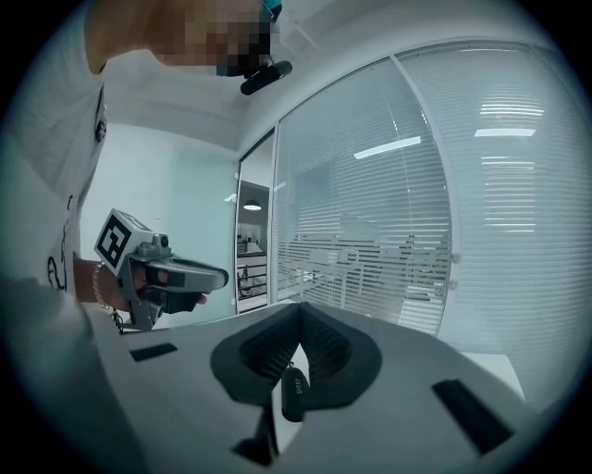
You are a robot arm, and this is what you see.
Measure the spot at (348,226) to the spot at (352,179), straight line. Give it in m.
About 0.23 m.
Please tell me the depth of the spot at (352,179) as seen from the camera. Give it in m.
About 0.63 m.
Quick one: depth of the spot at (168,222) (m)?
About 1.22 m.
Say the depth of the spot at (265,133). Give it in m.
About 1.21 m.
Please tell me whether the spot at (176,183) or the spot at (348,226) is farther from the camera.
The spot at (176,183).
